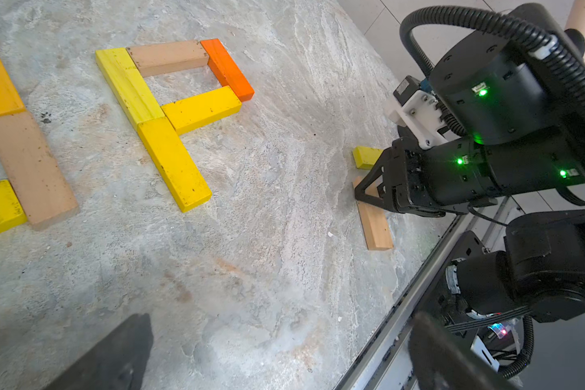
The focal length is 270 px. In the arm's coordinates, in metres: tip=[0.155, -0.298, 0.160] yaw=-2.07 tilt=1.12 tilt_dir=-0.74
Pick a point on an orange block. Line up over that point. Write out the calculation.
Orange block: pixel (221, 63)
Where the gripper would land: (192, 345)
Gap right in the picture ≈ -0.019 m, ignoring height (the point only appears right of the landing spot because of the viewpoint)
Gap up in the picture ≈ 0.285 m
Picture right, in the arm's axes = (cos(yaw), sin(yaw)) = (cos(-2.07), sin(-2.07)) = (-0.479, -0.878)
Picture up, in the arm's axes = (-sin(yaw), cos(yaw)) = (0.878, -0.479)
Move = gap right × picture right + gap up × picture up = -0.019 × (-0.479, -0.878) + 0.285 × (0.878, -0.479) = (0.259, -0.120) m
New position = tip + move = (0.155, -0.298) + (0.259, -0.120) = (0.414, -0.418) m
Distance to move = √(0.259² + (-0.120)²) = 0.285 m
Lined up already (within 0.02 m)? 0.285 ≥ 0.02, so no
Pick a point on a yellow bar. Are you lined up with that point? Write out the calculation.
Yellow bar: pixel (191, 112)
Where the gripper would land: (192, 345)
Gap right in the picture ≈ -0.039 m
Gap up in the picture ≈ 0.197 m
Picture right, in the arm's axes = (cos(yaw), sin(yaw)) = (cos(-2.07), sin(-2.07)) = (-0.479, -0.878)
Picture up, in the arm's axes = (-sin(yaw), cos(yaw)) = (0.878, -0.479)
Move = gap right × picture right + gap up × picture up = -0.039 × (-0.479, -0.878) + 0.197 × (0.878, -0.479) = (0.192, -0.060) m
New position = tip + move = (0.155, -0.298) + (0.192, -0.060) = (0.347, -0.358) m
Distance to move = √(0.192² + (-0.060)²) = 0.201 m
Lined up (within 0.02 m)? 0.201 ≥ 0.02, so no
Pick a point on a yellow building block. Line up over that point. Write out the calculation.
Yellow building block: pixel (132, 92)
Where the gripper would land: (192, 345)
Gap right in the picture ≈ -0.098 m
Gap up in the picture ≈ 0.198 m
Picture right, in the arm's axes = (cos(yaw), sin(yaw)) = (cos(-2.07), sin(-2.07)) = (-0.479, -0.878)
Picture up, in the arm's axes = (-sin(yaw), cos(yaw)) = (0.878, -0.479)
Move = gap right × picture right + gap up × picture up = -0.098 × (-0.479, -0.878) + 0.198 × (0.878, -0.479) = (0.221, -0.009) m
New position = tip + move = (0.155, -0.298) + (0.221, -0.009) = (0.376, -0.307) m
Distance to move = √(0.221² + (-0.009)²) = 0.221 m
Lined up already (within 0.02 m)? 0.221 ≥ 0.02, so no
